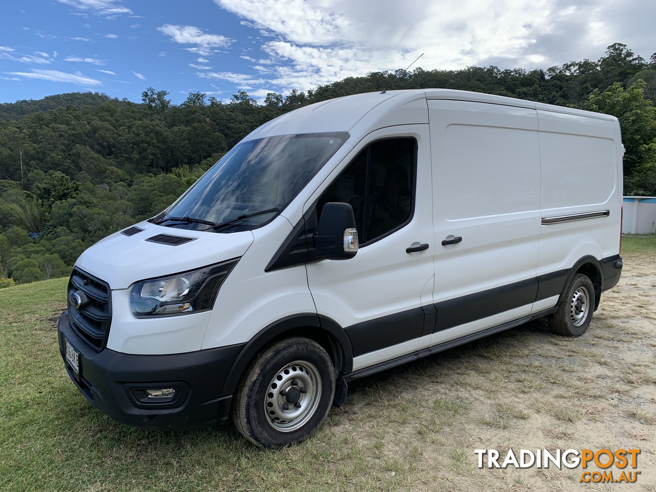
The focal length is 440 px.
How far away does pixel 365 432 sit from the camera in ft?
10.2

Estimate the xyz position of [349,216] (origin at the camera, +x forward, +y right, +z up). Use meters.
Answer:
(2.62, 0.13, 0.17)

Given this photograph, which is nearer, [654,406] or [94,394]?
[94,394]

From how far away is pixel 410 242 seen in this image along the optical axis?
3264 millimetres

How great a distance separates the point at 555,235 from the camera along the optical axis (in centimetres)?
448

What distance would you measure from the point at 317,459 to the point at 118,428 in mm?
1484

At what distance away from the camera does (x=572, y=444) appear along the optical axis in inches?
116

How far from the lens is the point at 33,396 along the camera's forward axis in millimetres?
3670

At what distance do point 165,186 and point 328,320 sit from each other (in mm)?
54622

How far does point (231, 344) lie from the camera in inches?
100

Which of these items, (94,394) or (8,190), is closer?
(94,394)

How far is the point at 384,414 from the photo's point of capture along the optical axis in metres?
3.33

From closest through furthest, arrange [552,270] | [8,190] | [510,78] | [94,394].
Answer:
[94,394] → [552,270] → [510,78] → [8,190]

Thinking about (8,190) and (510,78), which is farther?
(8,190)

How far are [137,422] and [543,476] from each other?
2394 mm

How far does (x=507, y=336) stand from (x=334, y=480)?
10.5 feet

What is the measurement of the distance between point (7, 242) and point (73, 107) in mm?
28213

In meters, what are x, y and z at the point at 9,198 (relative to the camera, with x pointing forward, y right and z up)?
(62.31, -44.81, 6.71)

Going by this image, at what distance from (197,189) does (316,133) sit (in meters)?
1.12

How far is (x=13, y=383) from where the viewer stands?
3939 millimetres

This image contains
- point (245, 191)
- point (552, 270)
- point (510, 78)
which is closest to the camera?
point (245, 191)

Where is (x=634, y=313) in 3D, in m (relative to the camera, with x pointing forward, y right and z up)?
(5.91, 4.09, -0.91)

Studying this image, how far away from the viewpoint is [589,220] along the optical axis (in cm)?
486
